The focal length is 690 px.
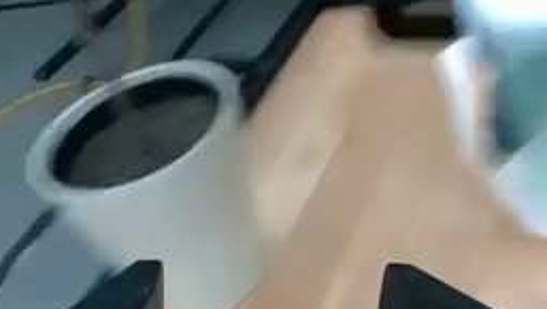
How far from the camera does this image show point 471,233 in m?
0.470

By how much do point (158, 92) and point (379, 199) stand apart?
0.595 ft

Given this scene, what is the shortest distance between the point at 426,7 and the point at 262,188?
328 mm

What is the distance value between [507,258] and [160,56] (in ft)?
7.991

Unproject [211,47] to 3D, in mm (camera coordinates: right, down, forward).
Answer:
(-247, -413, 2694)

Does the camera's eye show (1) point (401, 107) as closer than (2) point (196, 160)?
No

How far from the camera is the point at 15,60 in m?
3.190

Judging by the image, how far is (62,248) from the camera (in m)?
1.999

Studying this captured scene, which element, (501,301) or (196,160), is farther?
(501,301)

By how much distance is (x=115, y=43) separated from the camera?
116.65 inches

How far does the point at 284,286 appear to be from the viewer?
0.478 meters

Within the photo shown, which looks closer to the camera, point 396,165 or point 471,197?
point 471,197

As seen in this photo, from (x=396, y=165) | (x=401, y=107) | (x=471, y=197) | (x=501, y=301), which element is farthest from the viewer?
(x=401, y=107)

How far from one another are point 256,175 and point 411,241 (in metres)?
0.157

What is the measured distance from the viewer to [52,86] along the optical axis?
112.34 inches

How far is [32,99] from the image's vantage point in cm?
282.3

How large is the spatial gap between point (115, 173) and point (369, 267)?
0.591ft

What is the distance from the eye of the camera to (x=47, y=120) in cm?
264.8

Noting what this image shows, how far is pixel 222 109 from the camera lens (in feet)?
1.412

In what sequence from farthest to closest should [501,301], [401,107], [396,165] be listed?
[401,107], [396,165], [501,301]

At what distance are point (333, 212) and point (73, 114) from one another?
20.4cm

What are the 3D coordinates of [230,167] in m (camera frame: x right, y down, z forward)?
(-0.027, 0.008, 0.416)

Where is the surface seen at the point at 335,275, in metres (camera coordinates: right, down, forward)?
(0.041, 0.083, 0.472)
